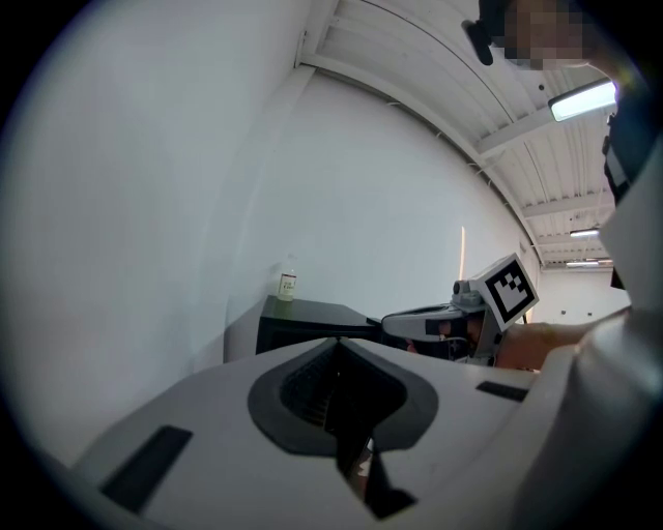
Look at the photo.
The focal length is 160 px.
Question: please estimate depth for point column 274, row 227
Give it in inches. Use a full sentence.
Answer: The camera sees point column 274, row 227 at a depth of 28.4 in.

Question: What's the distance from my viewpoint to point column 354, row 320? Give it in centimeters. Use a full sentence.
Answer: Point column 354, row 320 sits 50.4 cm from the camera.

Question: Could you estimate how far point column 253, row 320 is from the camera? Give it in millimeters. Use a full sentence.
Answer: From the lens, point column 253, row 320 is about 669 mm away.

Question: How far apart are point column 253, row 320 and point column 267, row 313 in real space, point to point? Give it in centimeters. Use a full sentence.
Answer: The actual distance between point column 253, row 320 and point column 267, row 313 is close to 37.4 cm.

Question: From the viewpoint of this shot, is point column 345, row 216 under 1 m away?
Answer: yes

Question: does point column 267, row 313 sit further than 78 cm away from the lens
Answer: no

